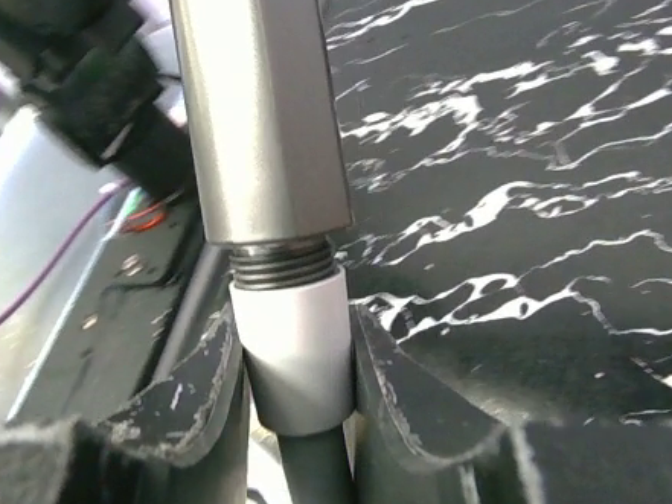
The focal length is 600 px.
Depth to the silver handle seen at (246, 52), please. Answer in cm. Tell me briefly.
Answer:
Depth: 9.9 cm.
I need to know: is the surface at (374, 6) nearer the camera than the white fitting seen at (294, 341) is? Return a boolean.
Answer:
False
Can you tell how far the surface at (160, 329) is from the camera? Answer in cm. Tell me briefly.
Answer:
40.0 cm or so.
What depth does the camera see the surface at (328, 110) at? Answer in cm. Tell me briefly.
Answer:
Depth: 10.5 cm.
